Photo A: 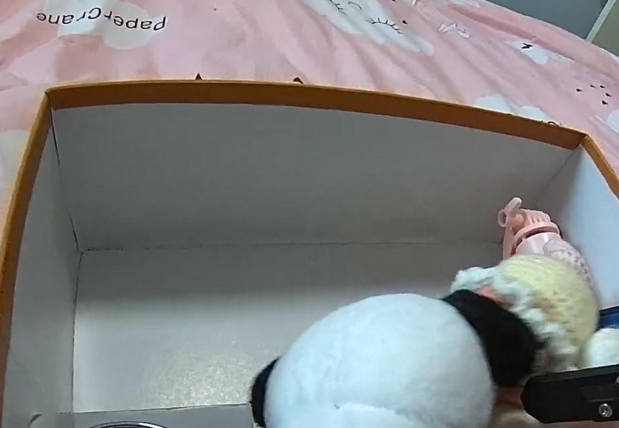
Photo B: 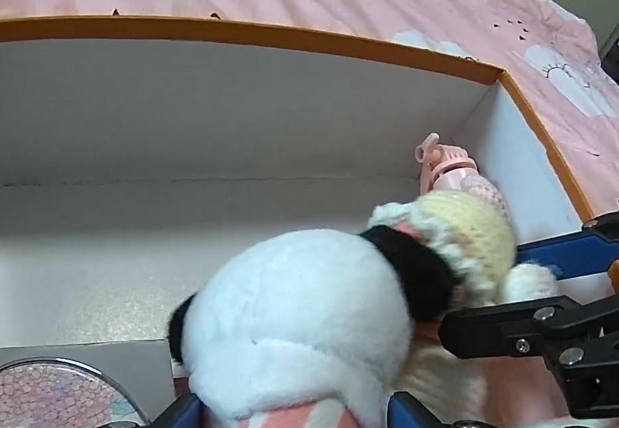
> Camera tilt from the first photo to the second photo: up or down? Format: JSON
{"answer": "down"}
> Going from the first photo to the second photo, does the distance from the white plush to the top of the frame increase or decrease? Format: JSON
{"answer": "decrease"}
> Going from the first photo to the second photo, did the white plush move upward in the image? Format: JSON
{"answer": "yes"}
